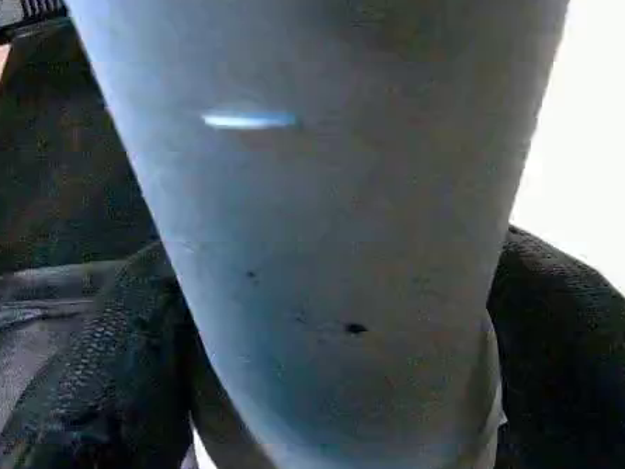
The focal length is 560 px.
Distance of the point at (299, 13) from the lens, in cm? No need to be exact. About 4 cm
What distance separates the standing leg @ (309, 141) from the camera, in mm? About 44 mm
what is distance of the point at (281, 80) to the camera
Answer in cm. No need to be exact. About 4 cm
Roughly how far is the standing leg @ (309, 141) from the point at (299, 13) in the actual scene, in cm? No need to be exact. About 1 cm
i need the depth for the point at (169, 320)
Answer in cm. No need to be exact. About 7 cm
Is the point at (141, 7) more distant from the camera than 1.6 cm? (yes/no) Yes
